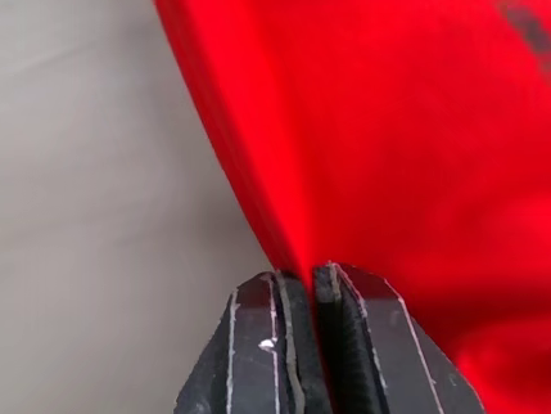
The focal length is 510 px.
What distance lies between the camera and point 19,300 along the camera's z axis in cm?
10.8

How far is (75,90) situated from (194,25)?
37 mm

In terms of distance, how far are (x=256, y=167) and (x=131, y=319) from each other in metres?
0.041

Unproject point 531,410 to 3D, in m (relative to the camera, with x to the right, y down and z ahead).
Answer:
(0.045, 0.036, 0.087)

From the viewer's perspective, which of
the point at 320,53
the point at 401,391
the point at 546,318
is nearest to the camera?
the point at 401,391

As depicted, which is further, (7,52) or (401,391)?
(7,52)

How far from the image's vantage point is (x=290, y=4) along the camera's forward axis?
119mm

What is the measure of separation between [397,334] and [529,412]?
3.7 cm

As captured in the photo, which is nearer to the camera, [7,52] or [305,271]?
[305,271]

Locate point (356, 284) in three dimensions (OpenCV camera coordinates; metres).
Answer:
(0.013, 0.013, 0.082)

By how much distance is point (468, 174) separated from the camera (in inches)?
4.08

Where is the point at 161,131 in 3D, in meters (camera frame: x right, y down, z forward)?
(-0.027, -0.018, 0.119)

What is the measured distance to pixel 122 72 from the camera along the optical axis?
0.128 m

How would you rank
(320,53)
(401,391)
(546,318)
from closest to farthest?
(401,391)
(546,318)
(320,53)

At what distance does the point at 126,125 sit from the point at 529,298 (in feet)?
0.313

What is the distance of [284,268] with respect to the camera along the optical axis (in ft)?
0.324

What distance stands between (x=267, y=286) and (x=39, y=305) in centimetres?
5.7

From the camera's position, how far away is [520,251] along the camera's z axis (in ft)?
0.314

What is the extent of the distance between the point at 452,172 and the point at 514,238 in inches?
0.69

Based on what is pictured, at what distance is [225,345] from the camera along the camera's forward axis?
68 millimetres

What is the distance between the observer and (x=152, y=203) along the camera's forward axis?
0.369ft

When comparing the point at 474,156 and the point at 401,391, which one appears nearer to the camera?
the point at 401,391

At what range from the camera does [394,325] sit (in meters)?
0.071
